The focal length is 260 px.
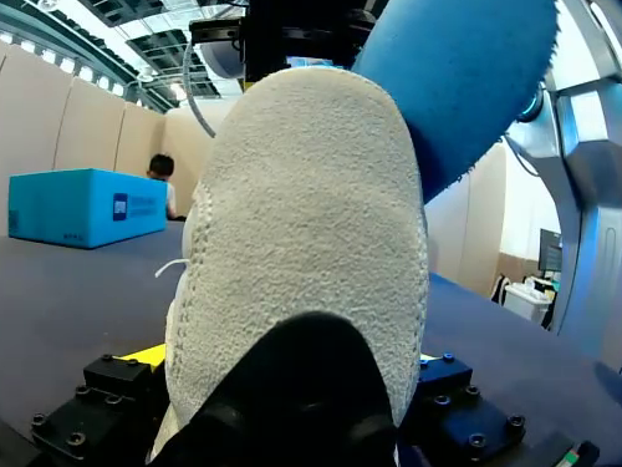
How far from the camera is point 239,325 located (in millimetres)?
59

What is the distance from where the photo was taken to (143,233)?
54.7cm

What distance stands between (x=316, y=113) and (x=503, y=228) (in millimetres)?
3439

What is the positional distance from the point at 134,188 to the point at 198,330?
1.857 ft

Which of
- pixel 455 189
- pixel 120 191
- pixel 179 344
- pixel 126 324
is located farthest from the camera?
pixel 455 189

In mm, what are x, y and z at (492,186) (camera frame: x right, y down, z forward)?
(2057, -543, 2424)

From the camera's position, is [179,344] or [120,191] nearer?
[179,344]

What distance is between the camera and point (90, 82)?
1335 mm

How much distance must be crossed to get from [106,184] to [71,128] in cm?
194.5

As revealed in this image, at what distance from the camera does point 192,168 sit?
236.9 centimetres

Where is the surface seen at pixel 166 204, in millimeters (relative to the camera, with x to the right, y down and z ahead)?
(-416, -87, 676)

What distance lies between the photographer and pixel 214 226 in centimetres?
6.6

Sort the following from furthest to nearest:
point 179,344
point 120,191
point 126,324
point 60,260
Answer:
point 120,191
point 60,260
point 126,324
point 179,344

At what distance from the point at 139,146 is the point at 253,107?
2861mm

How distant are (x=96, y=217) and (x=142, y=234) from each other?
0.660 ft

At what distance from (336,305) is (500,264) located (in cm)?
342.1

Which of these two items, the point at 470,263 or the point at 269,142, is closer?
the point at 269,142

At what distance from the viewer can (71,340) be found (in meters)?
0.107

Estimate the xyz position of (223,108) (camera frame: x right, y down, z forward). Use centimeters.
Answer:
(-84.2, -125.9, 232.0)

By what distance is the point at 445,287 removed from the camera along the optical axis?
1.260ft

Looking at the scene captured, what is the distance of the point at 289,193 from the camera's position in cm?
6.6

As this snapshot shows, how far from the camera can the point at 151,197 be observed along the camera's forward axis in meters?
0.573

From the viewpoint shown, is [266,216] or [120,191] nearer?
[266,216]
